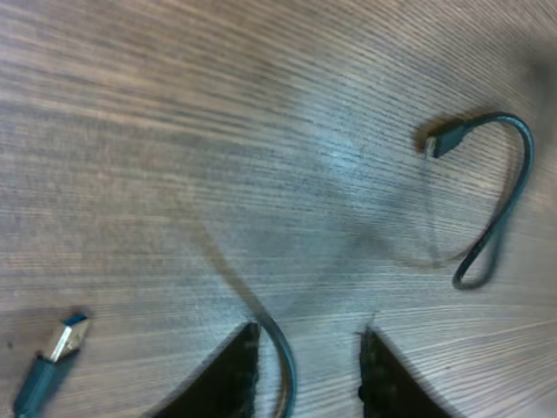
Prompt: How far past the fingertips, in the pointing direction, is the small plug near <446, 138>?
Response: 0.127 m

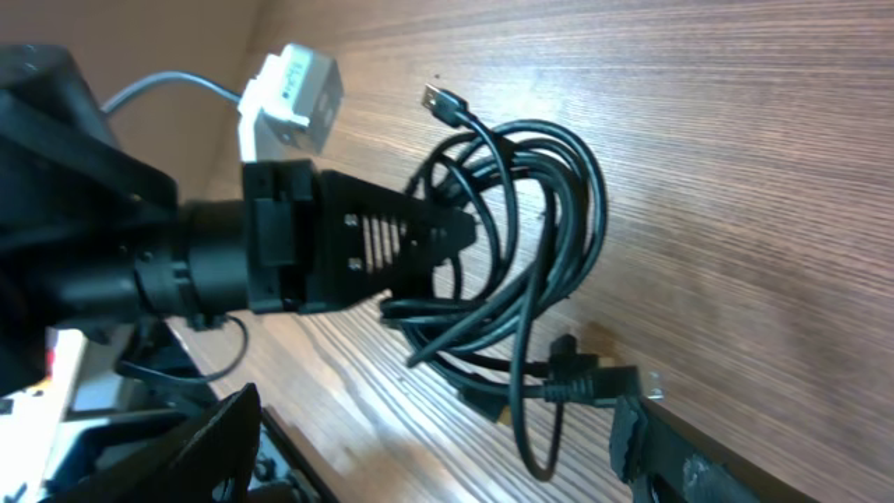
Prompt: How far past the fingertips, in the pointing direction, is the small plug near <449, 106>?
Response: 0.161 m

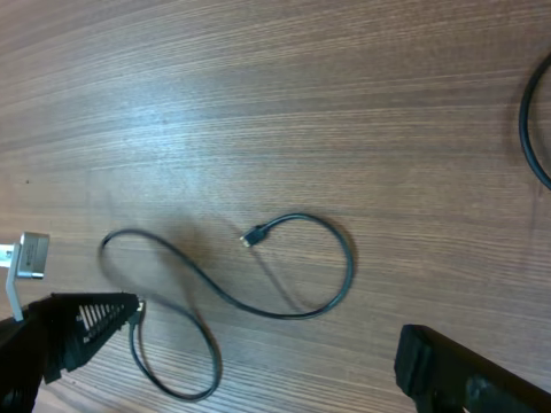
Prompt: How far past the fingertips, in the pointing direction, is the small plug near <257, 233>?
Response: 0.277 m

